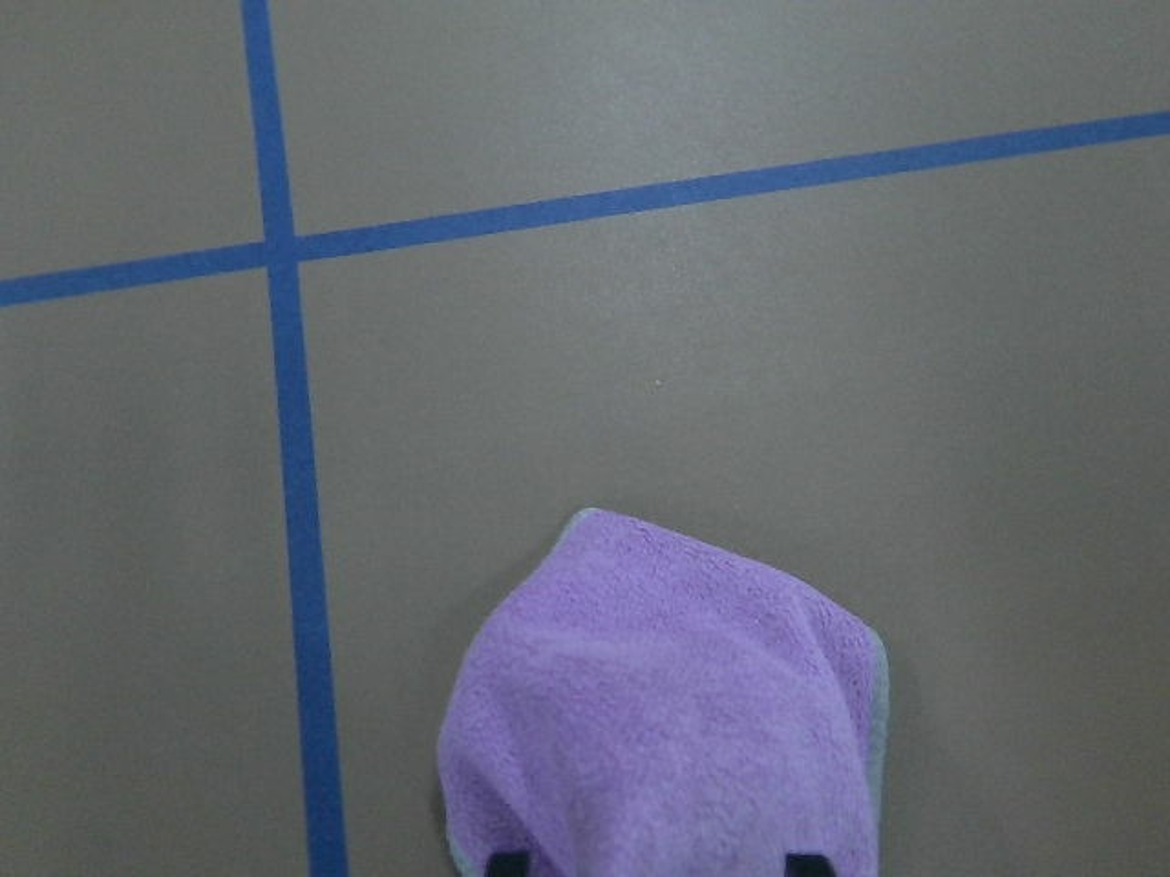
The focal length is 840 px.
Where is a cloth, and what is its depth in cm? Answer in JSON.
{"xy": [659, 715], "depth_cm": 19.3}
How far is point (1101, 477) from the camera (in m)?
0.271
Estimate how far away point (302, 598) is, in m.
0.250
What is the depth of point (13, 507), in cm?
25.5
